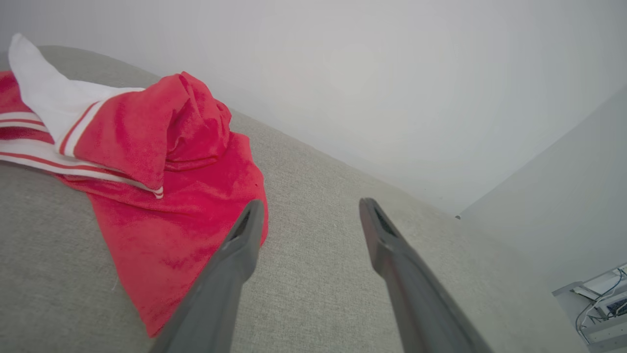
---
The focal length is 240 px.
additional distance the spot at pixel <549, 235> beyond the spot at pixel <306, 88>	309 mm
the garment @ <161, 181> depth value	193 mm
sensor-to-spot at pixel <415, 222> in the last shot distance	403 mm
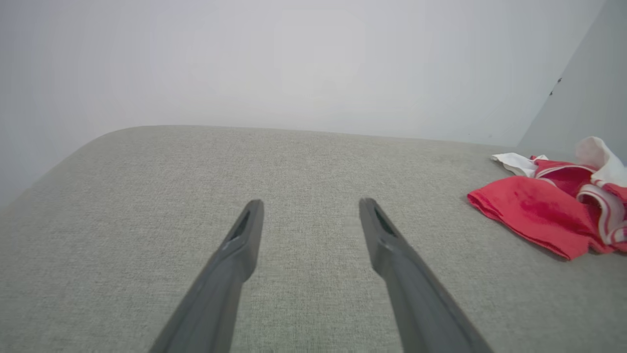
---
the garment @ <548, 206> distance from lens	264 mm
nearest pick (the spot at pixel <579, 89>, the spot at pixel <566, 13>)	The spot at pixel <566, 13>
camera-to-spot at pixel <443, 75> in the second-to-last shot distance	450 mm
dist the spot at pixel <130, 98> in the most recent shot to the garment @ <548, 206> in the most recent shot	726 mm
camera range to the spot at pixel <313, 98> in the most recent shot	519 mm
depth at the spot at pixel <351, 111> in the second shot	537 mm
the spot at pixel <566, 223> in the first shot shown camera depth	747 mm
